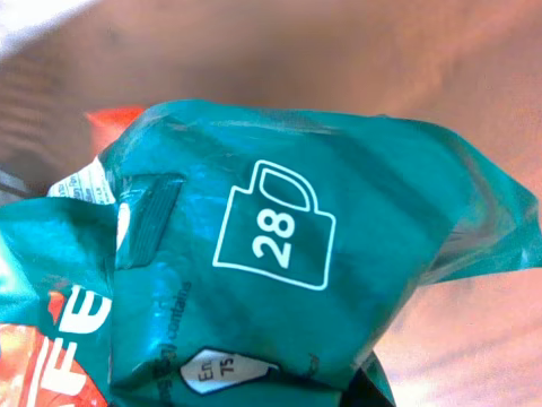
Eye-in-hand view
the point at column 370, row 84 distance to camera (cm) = 38.4
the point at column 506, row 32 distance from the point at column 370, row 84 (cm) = 14.1
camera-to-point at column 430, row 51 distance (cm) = 38.1
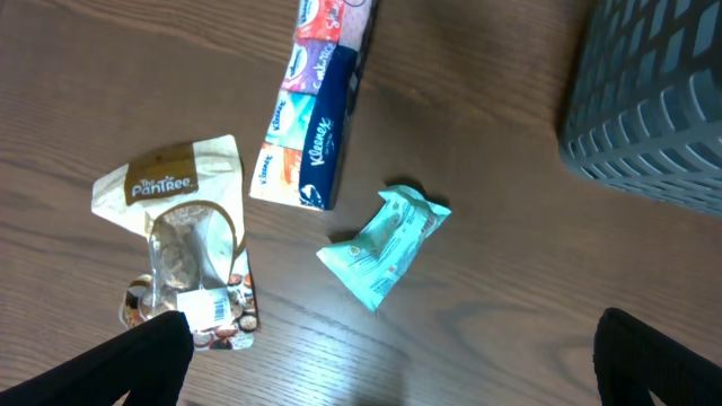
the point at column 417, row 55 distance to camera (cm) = 40.1
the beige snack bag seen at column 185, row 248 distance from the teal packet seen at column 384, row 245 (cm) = 20.2
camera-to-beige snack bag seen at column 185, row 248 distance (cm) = 37.2
